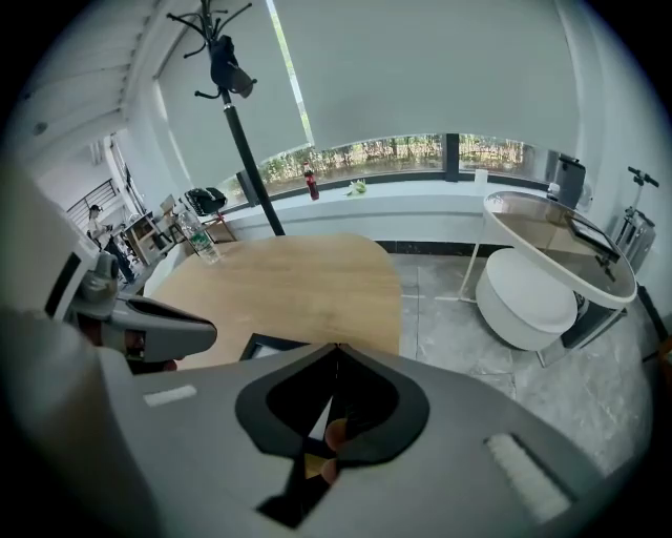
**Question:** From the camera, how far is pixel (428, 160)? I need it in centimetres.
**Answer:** Approximately 80.8 centimetres.

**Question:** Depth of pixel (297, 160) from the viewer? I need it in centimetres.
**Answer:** Pixel (297, 160) sits about 108.1 centimetres away.

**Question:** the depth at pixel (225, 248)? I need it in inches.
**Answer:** It's 21.3 inches away.

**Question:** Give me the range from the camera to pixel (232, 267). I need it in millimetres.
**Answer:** 406 millimetres.

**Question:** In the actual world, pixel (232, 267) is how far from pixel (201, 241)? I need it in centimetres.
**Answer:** Around 15.9 centimetres.

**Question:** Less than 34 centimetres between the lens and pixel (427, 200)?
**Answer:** no

